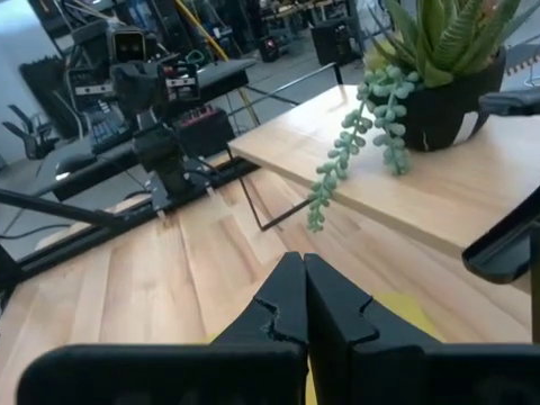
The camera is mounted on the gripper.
Distance of the spot at pixel (521, 37) from the lens?
[a] 3.4m
[b] 6.0m
a
Please tell me whether the spot at pixel (266, 305) or the spot at pixel (430, 189) is farther from the camera.
[a] the spot at pixel (266, 305)
[b] the spot at pixel (430, 189)
b
how about the spot at pixel (200, 73), is it farther than 3m from the camera
[a] No
[b] Yes
a
Find the difference in distance from the camera, the spot at pixel (18, 110) versus the spot at pixel (394, 216).
[a] 2.4m
[b] 4.8m
b
how far away is the spot at pixel (527, 77) from the camera in this shot
[a] 2.7m
[b] 6.9m
[c] 4.3m
a
